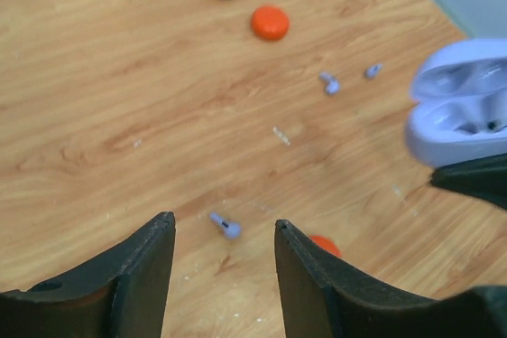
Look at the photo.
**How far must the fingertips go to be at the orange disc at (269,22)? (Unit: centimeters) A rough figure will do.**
It measures 36 centimeters.

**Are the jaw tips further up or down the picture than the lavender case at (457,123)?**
The jaw tips are further down in the picture.

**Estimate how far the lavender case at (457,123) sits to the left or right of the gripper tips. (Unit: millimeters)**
Estimate: 94 millimeters right.

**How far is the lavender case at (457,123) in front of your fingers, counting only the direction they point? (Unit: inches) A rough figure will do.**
About 1 inch.

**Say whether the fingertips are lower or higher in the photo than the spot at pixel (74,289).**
In the photo, the fingertips appear higher than the spot at pixel (74,289).

